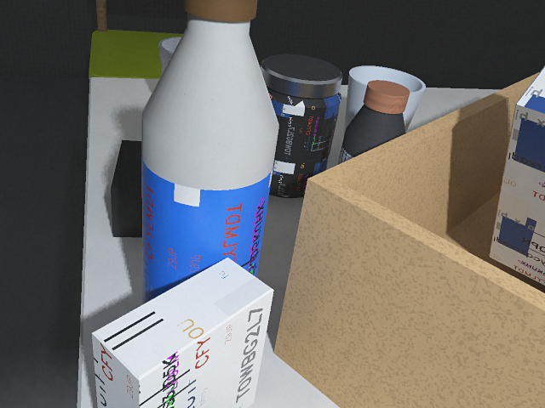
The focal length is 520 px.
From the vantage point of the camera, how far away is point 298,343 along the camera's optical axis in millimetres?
288

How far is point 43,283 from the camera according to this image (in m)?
1.312

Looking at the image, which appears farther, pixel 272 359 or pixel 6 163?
pixel 6 163

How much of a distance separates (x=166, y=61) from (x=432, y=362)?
37.1cm

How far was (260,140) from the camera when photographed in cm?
22.4

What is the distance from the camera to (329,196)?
23.7 centimetres

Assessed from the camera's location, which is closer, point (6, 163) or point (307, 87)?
point (307, 87)

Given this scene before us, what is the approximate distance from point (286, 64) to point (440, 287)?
10.36 inches

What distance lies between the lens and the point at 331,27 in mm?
2637

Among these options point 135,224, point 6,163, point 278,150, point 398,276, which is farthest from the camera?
point 6,163

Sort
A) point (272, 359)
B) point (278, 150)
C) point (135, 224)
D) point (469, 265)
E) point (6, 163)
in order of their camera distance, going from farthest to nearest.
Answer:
point (6, 163), point (278, 150), point (135, 224), point (272, 359), point (469, 265)

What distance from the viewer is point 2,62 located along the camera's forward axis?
2.339 m

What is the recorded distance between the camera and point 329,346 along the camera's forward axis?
0.271 meters

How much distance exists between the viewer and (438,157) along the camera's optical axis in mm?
333

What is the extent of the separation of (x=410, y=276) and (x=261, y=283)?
65mm

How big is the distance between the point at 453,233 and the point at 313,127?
0.487 ft

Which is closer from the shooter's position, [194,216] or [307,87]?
[194,216]

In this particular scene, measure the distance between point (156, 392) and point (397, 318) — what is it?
0.108m

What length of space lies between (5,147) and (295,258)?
1858 mm

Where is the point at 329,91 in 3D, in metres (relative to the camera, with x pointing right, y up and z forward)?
(0.044, 0.088, 0.406)

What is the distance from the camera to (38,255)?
1396 mm

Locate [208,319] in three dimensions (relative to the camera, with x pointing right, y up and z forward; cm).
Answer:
(-2.6, -4.7, 21.2)

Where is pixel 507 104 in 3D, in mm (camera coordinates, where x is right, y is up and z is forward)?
(178, 75, 394)
